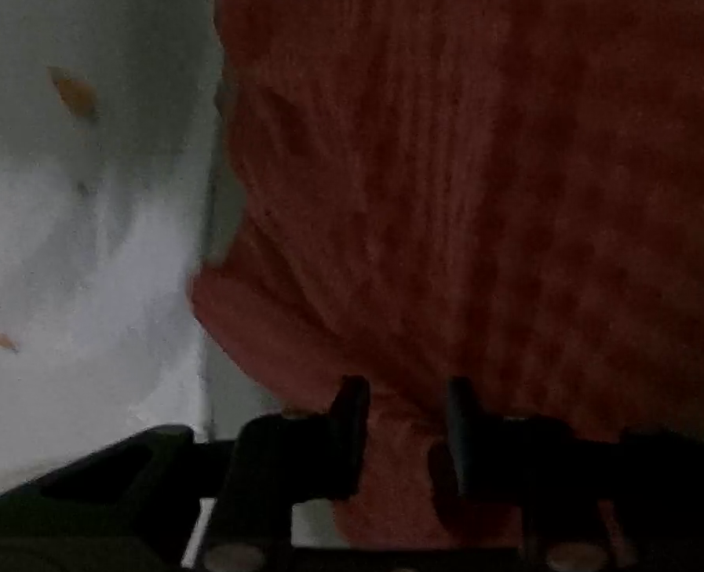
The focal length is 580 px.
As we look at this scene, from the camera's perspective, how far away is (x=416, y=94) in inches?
7.79

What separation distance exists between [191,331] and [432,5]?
2.329 ft

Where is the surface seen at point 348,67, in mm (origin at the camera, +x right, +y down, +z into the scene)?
(-3, -92, 236)

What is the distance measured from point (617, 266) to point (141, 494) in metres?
0.112

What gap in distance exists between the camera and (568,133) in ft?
0.449

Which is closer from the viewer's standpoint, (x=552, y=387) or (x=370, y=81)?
(x=552, y=387)

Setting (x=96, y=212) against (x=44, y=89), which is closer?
(x=44, y=89)

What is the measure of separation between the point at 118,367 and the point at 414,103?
76.6 centimetres

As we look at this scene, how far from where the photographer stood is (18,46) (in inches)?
15.05

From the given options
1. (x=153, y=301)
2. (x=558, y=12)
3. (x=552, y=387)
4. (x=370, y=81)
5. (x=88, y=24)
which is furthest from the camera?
(x=153, y=301)

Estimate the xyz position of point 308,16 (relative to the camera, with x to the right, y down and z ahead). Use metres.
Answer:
(-0.023, -0.128, 0.259)

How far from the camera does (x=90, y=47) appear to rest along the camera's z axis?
410 millimetres

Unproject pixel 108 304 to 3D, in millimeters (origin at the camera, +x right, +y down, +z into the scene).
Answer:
(-313, 26, 706)

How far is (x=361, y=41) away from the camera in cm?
22.6

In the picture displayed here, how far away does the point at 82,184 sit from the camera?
0.533 meters

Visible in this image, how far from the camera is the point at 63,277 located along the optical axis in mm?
637

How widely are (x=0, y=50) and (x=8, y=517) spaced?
450 millimetres

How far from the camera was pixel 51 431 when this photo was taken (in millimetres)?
911

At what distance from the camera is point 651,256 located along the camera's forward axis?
0.118 m

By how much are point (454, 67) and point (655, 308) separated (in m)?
0.098

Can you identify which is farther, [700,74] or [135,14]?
[135,14]

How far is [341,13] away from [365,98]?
0.042 meters

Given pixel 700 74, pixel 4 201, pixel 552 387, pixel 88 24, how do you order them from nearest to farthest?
1. pixel 700 74
2. pixel 552 387
3. pixel 88 24
4. pixel 4 201
